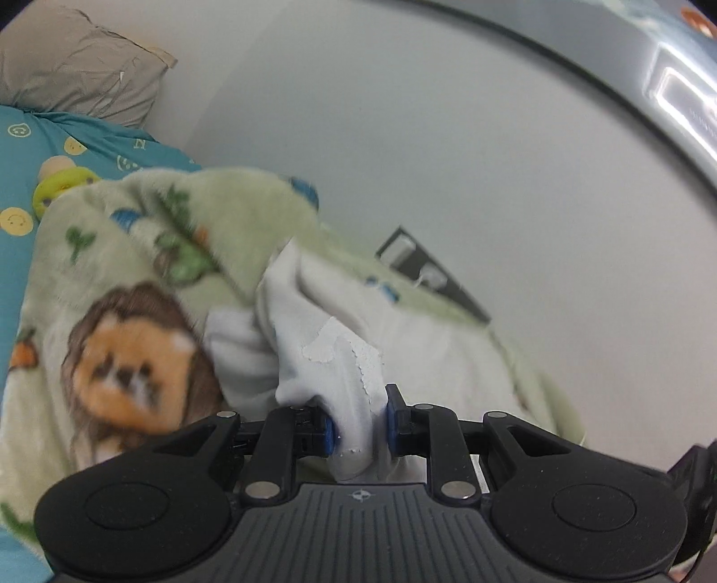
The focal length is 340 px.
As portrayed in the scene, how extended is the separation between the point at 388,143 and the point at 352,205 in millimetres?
162

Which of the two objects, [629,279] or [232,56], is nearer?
[629,279]

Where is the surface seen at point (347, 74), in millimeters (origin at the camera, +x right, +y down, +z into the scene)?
(-38, -617, 701)

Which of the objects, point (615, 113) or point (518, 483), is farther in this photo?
point (615, 113)

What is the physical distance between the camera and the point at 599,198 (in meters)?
0.482

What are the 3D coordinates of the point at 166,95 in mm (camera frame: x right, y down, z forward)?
(-710, -789, 862)

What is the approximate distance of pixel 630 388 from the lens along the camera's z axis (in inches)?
18.54

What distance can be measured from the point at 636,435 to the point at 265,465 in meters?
0.721

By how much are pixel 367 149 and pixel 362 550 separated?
0.764m

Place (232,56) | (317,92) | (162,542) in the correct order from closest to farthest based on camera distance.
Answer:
(162,542) < (317,92) < (232,56)

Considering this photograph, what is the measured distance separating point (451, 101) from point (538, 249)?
0.365 m

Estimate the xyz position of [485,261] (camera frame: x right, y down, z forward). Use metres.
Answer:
(0.230, -0.098, 0.594)

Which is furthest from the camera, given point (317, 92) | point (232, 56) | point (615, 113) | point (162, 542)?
point (232, 56)

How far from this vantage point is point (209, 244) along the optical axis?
0.818 ft

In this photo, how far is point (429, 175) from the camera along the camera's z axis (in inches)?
24.93

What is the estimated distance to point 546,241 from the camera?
0.540 metres

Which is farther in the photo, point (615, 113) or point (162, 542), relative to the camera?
point (615, 113)

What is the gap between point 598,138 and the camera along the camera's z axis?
0.464 metres

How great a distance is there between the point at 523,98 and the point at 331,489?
2.444 ft

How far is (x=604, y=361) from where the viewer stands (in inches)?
19.59

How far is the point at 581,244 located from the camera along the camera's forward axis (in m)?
0.509

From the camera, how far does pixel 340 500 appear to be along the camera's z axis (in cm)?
5.8

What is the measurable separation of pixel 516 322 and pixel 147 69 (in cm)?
116.2
